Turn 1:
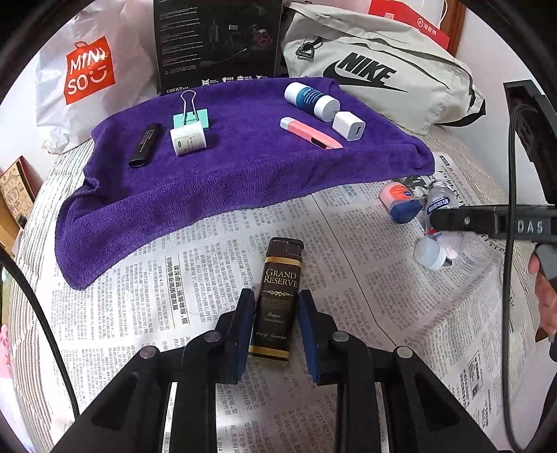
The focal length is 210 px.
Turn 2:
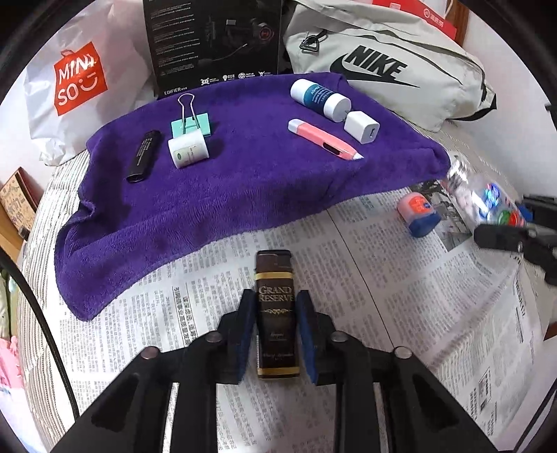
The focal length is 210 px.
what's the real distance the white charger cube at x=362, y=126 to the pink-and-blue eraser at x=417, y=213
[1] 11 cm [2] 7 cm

1

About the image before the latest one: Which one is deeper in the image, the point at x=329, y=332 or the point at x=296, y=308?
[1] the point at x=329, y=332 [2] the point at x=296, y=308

2

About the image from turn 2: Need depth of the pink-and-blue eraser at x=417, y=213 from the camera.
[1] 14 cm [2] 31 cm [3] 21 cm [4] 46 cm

1

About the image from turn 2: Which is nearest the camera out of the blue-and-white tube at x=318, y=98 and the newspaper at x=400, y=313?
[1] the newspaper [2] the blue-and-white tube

1

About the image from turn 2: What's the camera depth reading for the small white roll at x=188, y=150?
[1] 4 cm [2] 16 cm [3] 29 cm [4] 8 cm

2

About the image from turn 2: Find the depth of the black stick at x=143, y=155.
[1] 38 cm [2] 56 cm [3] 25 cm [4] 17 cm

4

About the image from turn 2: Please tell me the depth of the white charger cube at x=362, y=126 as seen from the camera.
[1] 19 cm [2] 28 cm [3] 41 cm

1

